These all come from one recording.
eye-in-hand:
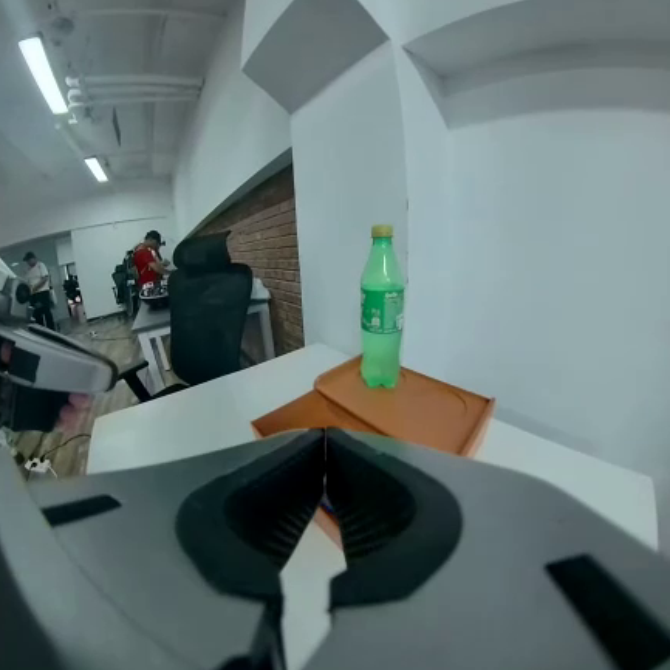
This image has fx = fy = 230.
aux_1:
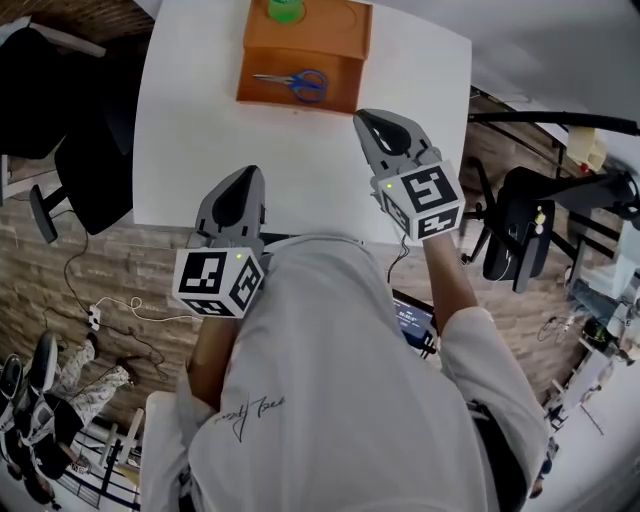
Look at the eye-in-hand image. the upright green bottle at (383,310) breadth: 0.056 m
